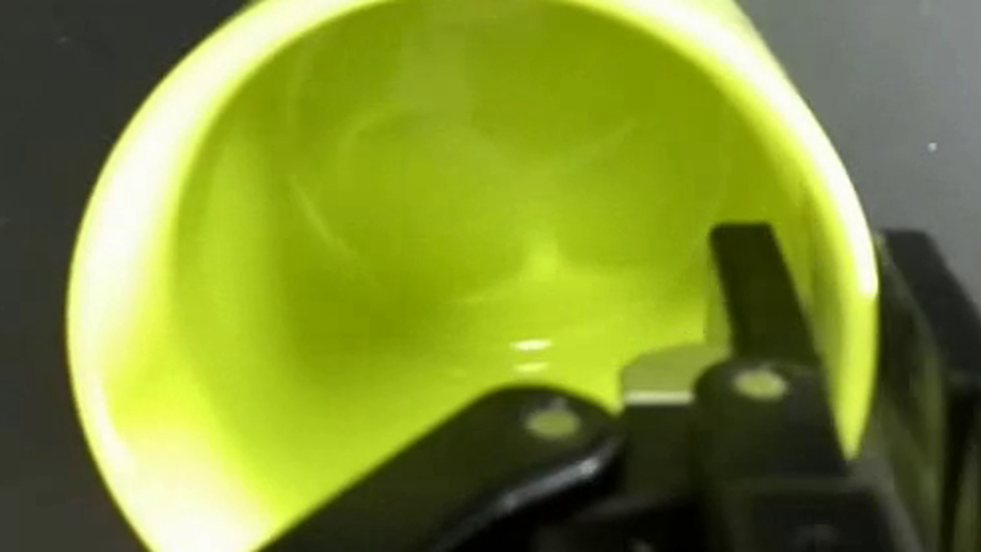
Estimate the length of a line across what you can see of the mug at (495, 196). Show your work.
True span: about 7.6 cm
Endpoints: (68, 289), (821, 127)
Apparent span = sqrt((821 - 68)^2 + (289 - 127)^2) = 770 px
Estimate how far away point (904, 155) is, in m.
0.25
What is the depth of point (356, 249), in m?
0.23
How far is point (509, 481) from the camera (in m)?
0.11
